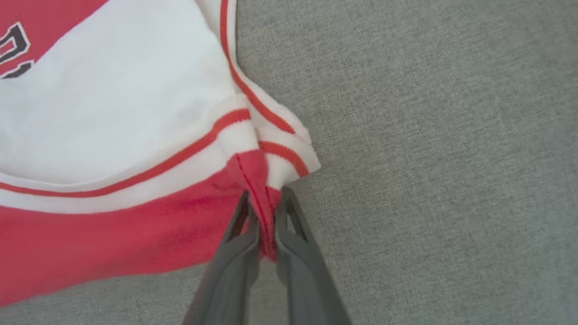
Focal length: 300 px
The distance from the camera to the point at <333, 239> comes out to 133 mm.
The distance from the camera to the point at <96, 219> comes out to 148 mm.
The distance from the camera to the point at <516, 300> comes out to 119 mm.
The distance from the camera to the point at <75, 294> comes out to 148 mm.
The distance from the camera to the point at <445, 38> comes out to 140 mm.
